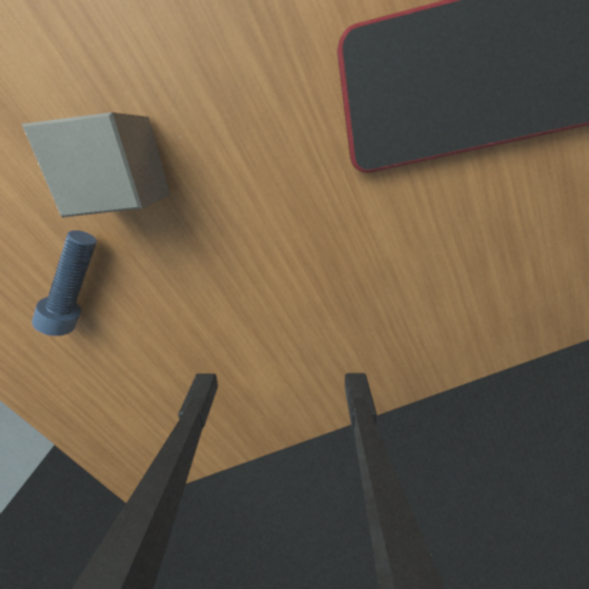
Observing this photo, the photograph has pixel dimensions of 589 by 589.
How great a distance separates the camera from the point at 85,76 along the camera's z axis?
17.0 cm

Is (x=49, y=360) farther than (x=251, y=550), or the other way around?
(x=251, y=550)

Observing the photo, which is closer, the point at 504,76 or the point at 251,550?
the point at 504,76

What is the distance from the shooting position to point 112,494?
142.1 cm

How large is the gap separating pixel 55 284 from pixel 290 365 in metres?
0.168

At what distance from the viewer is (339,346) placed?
0.805ft

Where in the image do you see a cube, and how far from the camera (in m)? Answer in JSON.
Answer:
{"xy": [99, 162], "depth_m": 0.150}

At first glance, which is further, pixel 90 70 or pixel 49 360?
pixel 49 360

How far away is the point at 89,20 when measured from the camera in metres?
0.160

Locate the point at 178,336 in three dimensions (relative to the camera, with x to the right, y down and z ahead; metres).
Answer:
(-0.087, 0.031, 0.242)

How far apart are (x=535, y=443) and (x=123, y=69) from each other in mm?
1648

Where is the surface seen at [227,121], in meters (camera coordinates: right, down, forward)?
(-0.037, -0.096, 0.179)

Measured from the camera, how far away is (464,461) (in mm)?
1305

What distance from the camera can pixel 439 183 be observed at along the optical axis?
19.3 cm

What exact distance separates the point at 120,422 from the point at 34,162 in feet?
0.691

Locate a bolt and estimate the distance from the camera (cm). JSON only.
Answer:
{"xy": [65, 287], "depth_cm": 20.4}

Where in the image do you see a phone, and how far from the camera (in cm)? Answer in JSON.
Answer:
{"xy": [462, 78], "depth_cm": 16.3}

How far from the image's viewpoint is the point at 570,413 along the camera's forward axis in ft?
3.892

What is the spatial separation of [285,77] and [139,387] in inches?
9.66

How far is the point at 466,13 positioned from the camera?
151 mm
